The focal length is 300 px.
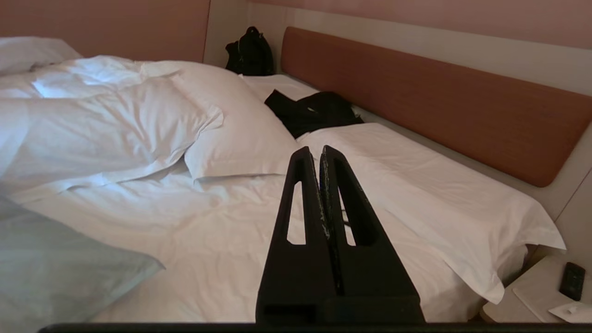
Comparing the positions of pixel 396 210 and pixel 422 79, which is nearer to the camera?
pixel 396 210

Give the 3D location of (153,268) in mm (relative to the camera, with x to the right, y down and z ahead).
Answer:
(-242, 172, 502)

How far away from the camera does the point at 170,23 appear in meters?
2.213

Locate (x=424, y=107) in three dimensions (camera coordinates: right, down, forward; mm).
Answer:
(526, -247, 1228)

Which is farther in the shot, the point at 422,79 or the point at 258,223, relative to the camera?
the point at 422,79

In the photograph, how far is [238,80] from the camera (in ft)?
4.278

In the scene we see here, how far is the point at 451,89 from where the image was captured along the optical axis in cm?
112.2

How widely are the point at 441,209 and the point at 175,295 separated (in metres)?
0.689

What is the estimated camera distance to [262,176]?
101.8 centimetres

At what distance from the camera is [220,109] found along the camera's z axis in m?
1.023

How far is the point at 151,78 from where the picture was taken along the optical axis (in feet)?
3.711

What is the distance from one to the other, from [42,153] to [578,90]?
1487mm

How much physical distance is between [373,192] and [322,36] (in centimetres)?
114.4

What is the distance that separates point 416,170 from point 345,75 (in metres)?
0.787

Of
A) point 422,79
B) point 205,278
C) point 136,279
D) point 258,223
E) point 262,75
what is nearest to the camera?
point 136,279

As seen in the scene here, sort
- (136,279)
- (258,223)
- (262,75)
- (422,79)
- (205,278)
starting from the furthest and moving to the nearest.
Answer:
(262,75) → (422,79) → (258,223) → (205,278) → (136,279)

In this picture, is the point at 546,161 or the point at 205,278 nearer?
the point at 205,278

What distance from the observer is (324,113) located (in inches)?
58.71

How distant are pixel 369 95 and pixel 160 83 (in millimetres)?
943

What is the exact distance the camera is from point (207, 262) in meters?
0.659

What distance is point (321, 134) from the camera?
3.925 ft

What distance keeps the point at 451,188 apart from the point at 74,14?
2.375 meters

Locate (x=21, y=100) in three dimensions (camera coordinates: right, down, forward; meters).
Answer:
(-0.772, -0.187, 0.834)
